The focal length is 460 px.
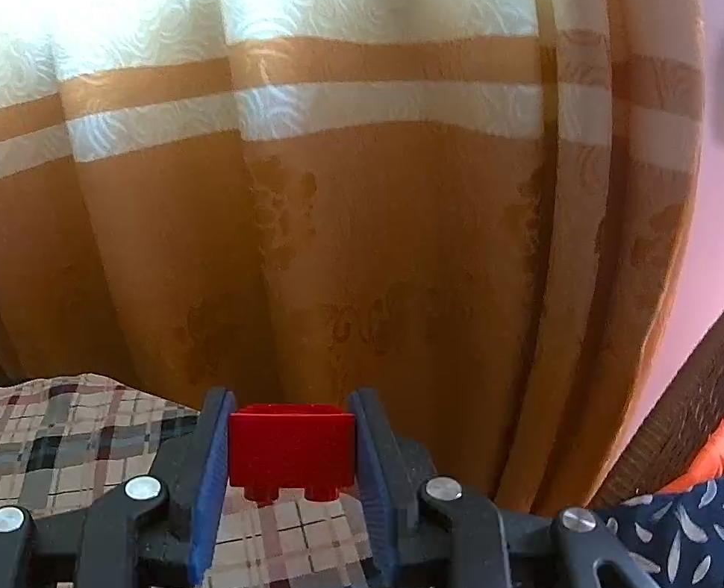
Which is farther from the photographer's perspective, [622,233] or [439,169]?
[439,169]

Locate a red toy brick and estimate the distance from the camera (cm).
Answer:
[291,452], 10.6 cm

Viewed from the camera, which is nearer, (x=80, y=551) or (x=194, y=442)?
(x=80, y=551)

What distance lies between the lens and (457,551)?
6.6 centimetres

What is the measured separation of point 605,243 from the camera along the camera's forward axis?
27.5 cm

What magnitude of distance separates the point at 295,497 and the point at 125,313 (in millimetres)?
254

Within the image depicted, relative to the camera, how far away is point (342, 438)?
0.109 metres

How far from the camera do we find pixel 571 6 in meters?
0.210

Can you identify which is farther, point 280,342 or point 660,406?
point 280,342

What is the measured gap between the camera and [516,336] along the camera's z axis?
1.098 ft

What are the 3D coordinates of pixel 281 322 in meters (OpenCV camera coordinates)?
(-0.061, 0.022, 0.345)

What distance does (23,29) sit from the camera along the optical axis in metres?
0.284

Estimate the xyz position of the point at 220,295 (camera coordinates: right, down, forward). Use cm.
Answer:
(-12.4, 0.1, 38.9)

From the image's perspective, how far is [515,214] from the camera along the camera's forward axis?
299mm

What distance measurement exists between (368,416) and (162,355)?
12.59 inches

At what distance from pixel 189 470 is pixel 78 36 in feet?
1.062

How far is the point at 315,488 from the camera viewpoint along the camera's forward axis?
107mm

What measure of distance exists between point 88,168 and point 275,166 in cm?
14.8
